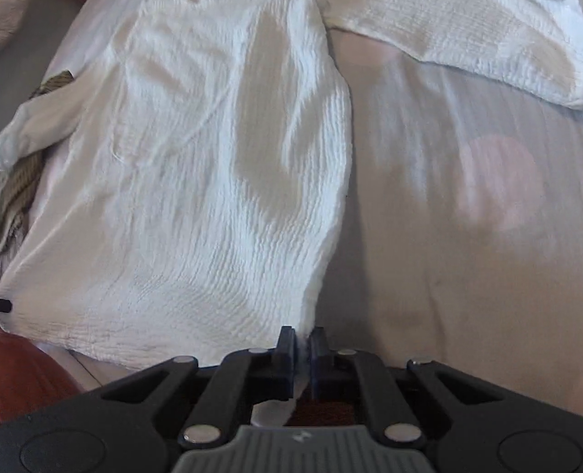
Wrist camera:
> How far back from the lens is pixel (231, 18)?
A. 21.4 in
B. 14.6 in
B.
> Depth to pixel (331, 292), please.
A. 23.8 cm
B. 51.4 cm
A.
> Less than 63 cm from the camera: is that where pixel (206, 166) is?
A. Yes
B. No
A.
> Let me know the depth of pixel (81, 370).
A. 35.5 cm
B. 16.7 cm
A.
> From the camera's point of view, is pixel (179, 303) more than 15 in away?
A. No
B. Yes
A.
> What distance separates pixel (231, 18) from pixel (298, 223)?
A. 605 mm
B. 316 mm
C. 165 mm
B.
